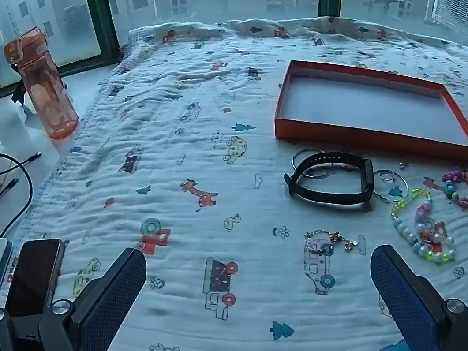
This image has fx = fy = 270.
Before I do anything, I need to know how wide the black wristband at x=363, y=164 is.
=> 0.095 metres
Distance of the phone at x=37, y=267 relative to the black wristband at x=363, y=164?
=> 0.394 metres
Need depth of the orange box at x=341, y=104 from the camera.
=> 0.407 metres
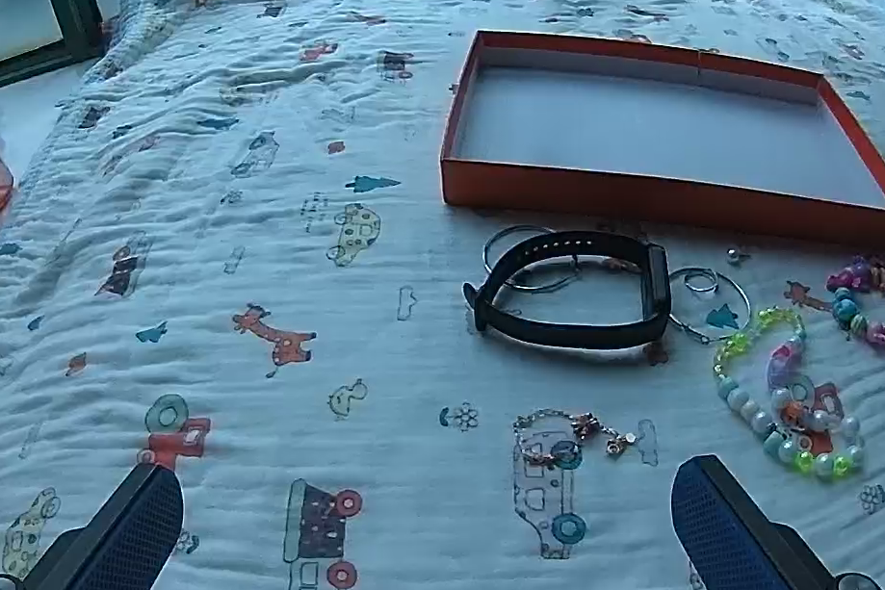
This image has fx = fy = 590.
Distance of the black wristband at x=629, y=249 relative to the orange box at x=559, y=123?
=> 0.143 metres
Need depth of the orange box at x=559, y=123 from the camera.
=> 0.395 metres
